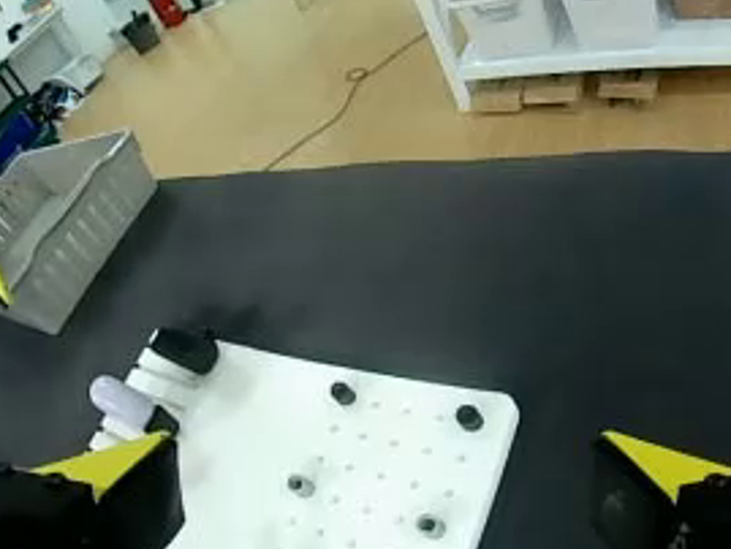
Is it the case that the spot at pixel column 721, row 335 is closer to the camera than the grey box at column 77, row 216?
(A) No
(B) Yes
B

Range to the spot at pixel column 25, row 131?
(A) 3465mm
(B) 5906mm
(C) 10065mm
A

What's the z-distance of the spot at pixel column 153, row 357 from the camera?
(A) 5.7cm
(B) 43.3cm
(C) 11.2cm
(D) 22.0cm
B

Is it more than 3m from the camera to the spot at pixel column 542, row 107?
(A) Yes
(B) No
B

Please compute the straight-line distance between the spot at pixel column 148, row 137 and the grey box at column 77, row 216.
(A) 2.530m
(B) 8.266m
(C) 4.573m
A

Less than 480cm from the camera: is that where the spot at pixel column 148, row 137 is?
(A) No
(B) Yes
B

